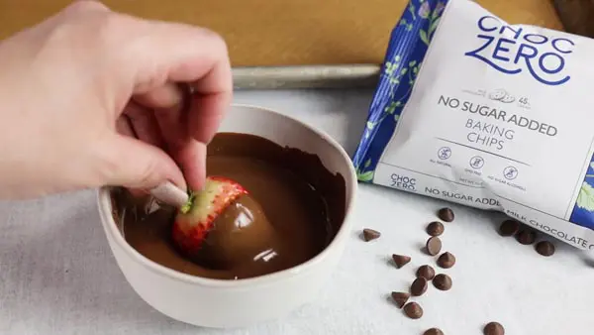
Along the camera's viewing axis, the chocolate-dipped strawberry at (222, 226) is 52.0 centimetres out.
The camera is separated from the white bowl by 47.5 centimetres.
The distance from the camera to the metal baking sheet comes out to 66.0 centimetres.
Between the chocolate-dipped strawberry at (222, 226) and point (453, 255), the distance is 13.0 centimetres.
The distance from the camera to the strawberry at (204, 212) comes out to 52.3 centimetres.
